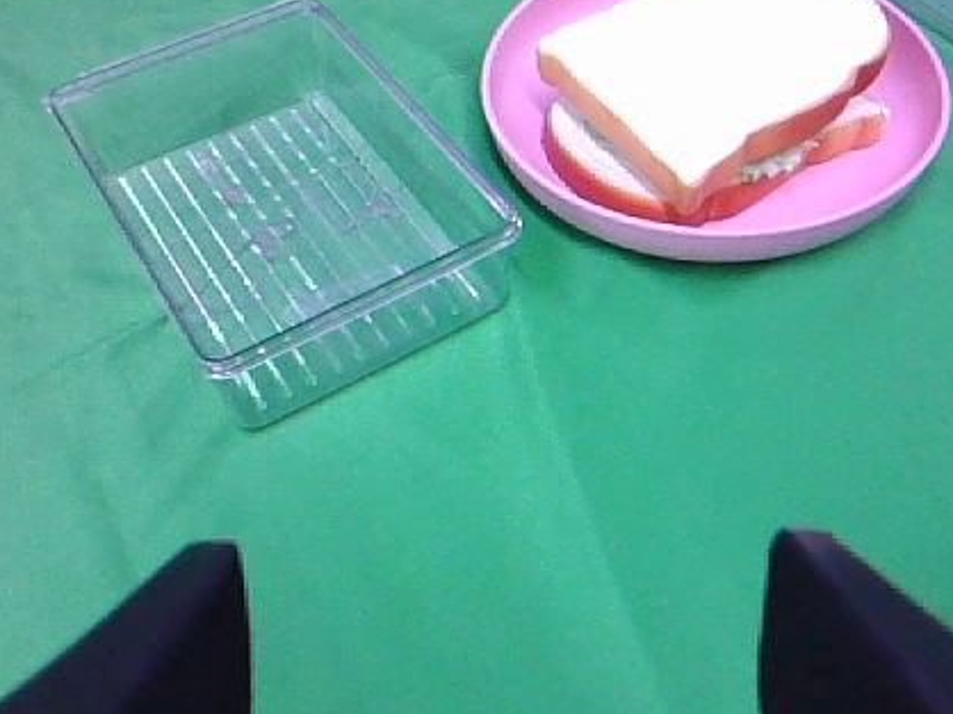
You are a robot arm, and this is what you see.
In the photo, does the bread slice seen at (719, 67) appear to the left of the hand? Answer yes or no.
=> No
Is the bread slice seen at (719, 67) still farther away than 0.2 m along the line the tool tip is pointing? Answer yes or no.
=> Yes
